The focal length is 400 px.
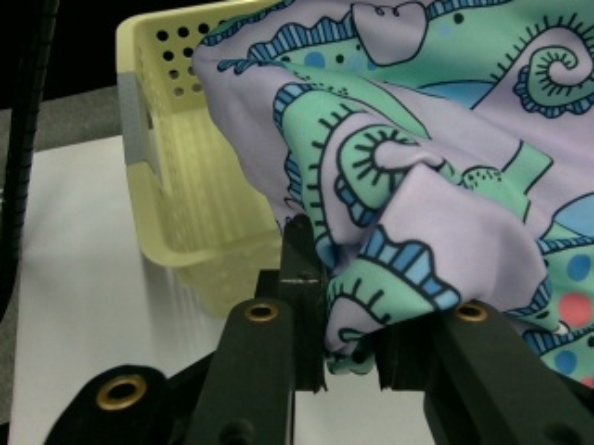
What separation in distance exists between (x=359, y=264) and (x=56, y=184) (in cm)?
29.9

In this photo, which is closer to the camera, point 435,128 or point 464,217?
point 464,217

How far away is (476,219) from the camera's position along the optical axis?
0.07 metres

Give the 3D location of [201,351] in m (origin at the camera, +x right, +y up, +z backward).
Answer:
(-0.053, -0.072, -0.227)

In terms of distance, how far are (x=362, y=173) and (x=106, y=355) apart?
0.21m

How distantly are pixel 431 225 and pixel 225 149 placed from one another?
10.27 inches

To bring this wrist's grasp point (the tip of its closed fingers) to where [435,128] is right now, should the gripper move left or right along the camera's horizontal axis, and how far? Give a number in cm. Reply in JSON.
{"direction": "right", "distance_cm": 2.9}

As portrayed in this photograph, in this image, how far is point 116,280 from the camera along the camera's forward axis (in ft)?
0.84

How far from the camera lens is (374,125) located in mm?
80

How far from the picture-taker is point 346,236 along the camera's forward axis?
81 millimetres

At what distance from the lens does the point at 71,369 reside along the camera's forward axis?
22.3cm

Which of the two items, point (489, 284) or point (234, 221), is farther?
point (234, 221)

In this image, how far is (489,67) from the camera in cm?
11.7

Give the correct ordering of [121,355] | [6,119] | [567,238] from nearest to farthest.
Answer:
[567,238]
[121,355]
[6,119]

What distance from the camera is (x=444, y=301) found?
69 millimetres

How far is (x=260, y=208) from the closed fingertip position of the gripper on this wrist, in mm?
172

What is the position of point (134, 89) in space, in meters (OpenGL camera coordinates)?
(-0.092, 0.076, -0.232)

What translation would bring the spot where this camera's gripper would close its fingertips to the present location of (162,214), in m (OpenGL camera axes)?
(-0.076, 0.010, -0.083)

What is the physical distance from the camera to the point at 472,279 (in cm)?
7.2

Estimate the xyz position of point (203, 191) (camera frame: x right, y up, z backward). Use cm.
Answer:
(-6.7, 2.2, -29.0)

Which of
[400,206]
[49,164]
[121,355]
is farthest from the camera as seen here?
[49,164]

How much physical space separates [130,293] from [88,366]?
1.79 inches

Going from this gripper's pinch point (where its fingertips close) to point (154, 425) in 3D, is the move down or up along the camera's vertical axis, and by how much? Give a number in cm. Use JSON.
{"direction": "down", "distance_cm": 2.0}

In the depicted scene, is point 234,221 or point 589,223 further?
point 234,221

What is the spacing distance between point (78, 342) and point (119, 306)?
2.8cm

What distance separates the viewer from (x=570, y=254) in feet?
0.31

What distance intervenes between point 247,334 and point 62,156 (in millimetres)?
315
